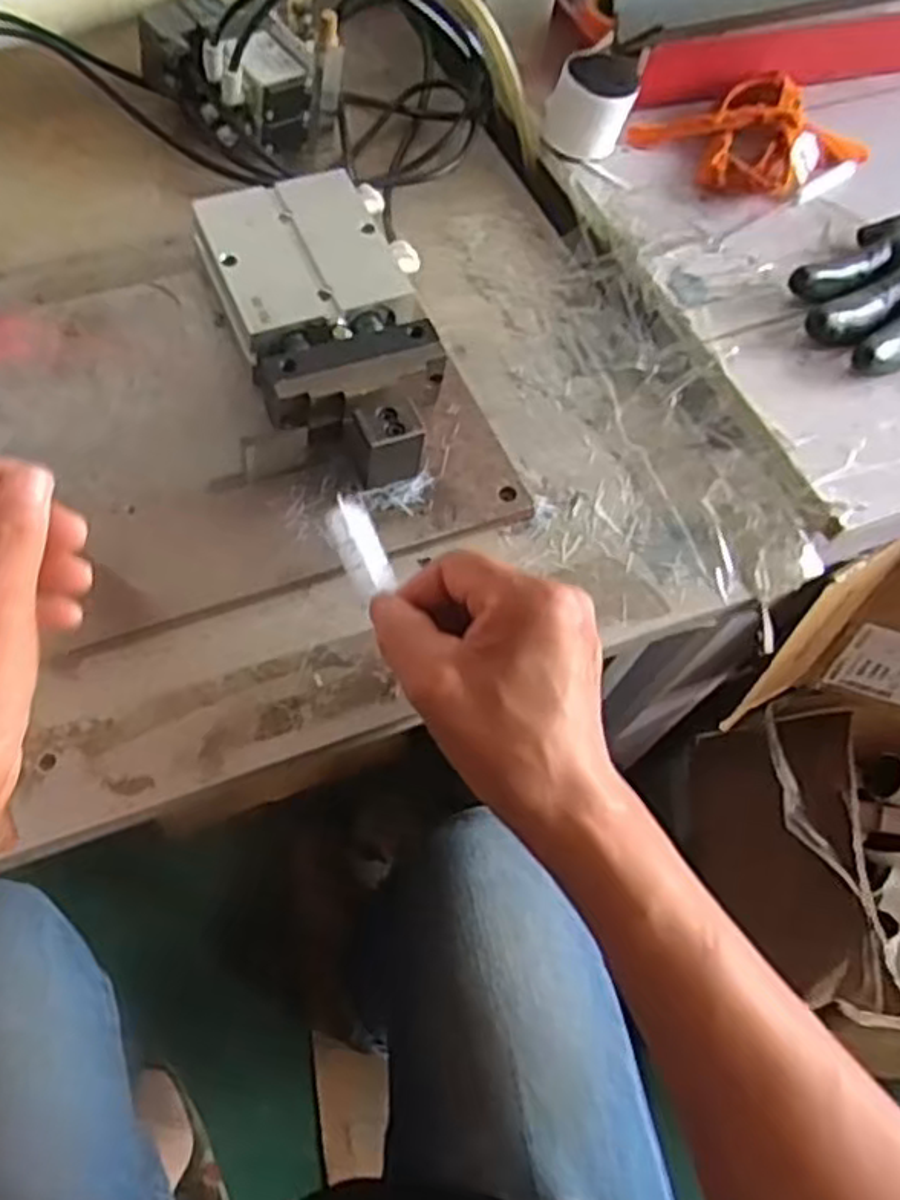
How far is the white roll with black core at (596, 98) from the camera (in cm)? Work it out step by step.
Edges: (590, 50), (590, 163)
Real size: about 7.3 cm
Size in the image = 163 - 50 = 113 px
Focal length: about 900 px
Depth = focal length * real size / size in the image = 900 * 7.3 / 113 = 58.1 cm
